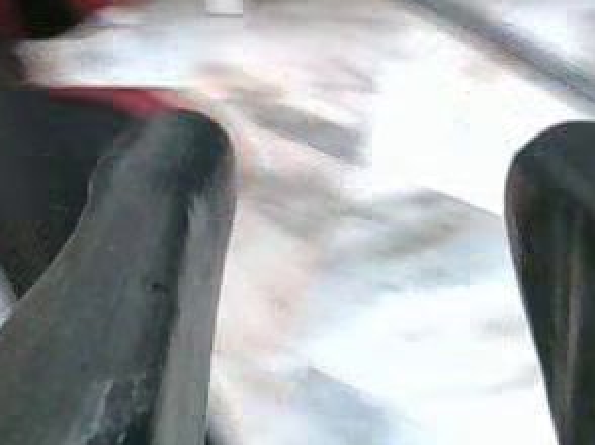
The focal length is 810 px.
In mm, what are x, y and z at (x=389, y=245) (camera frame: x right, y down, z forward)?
(115, 27, 1028)

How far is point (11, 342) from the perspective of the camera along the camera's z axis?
0.210 feet

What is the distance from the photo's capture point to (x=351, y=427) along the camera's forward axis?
0.88 meters

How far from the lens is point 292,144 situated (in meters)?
1.16

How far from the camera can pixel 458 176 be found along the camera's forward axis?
1.09m

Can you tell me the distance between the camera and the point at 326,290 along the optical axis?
0.99 m

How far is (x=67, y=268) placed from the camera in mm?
68

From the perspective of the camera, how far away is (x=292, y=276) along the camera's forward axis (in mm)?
1008

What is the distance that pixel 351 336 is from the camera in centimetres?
95.2

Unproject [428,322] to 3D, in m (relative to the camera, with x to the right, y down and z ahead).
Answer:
(0.149, 0.113, 0.953)

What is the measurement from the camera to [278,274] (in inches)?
39.83
